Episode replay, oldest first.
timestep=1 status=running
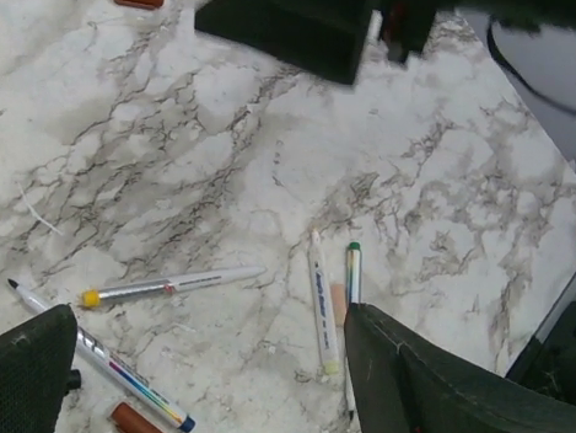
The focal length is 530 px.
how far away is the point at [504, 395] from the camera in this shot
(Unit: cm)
About 8.4 centimeters.
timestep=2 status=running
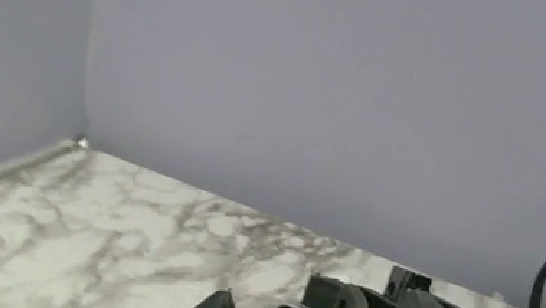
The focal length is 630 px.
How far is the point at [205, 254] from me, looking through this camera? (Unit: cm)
Roughly 74.8 centimeters.
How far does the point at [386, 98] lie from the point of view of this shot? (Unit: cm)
The depth is 80.4 centimeters.
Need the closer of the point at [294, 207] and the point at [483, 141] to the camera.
The point at [483, 141] is closest.
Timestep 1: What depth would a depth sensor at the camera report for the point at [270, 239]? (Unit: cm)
39.4 centimeters.
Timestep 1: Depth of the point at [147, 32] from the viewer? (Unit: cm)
I'd estimate 40.8 centimeters.
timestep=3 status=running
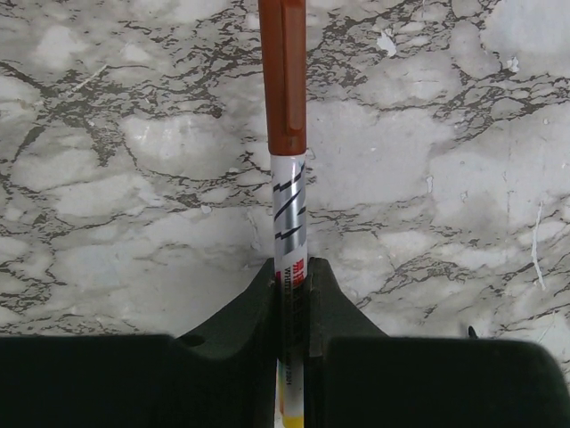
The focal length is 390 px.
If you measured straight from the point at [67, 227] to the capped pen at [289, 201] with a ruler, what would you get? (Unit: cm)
That's roughly 8.3 centimeters.
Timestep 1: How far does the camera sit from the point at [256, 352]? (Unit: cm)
About 35.1 centimeters from the camera.
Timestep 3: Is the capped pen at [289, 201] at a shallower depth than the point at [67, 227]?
yes
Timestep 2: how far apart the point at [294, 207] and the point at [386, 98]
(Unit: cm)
21.4 centimeters or so.
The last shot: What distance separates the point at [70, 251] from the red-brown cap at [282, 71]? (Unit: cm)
The distance is about 10.0 centimeters.
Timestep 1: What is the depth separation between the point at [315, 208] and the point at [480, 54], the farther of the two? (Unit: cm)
I'd say 23.3 centimeters.
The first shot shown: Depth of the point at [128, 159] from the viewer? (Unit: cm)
The camera is 35.6 centimeters from the point at [128, 159].
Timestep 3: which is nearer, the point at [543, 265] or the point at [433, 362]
The point at [433, 362], it seems.
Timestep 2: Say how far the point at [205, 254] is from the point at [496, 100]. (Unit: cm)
It's about 39.7 centimeters.
